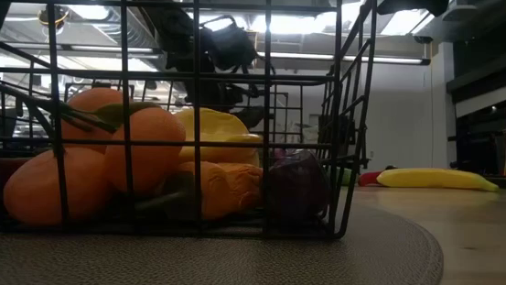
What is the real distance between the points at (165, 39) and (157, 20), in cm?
2.9
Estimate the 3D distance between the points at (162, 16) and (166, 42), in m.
0.039
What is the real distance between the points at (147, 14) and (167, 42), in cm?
4.8
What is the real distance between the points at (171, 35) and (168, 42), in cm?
1.2
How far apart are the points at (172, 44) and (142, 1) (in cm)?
7.6
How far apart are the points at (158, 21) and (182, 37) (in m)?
0.040
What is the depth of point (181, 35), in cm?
47.5
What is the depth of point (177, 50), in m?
0.509
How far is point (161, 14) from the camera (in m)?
0.461
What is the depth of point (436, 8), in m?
0.396
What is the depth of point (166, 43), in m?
0.479
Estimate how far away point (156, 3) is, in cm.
46.3
